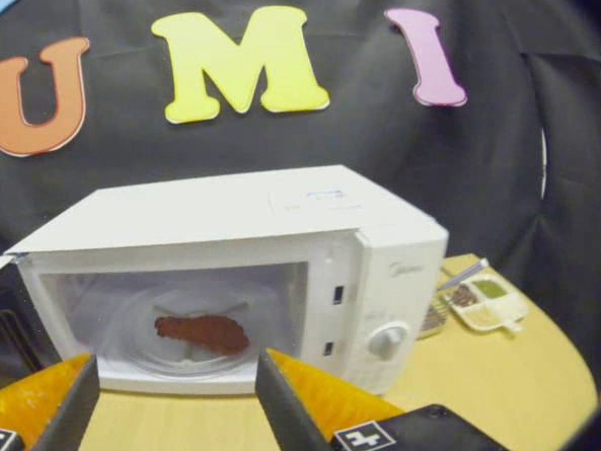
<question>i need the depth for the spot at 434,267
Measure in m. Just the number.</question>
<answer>0.279</answer>
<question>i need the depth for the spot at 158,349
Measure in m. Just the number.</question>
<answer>0.380</answer>
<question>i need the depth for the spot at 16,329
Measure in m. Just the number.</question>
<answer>0.192</answer>
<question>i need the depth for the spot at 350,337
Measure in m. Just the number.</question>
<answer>0.300</answer>
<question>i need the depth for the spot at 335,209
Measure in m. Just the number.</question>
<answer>0.326</answer>
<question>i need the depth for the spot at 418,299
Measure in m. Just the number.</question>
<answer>0.288</answer>
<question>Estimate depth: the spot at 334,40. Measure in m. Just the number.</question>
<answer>0.661</answer>
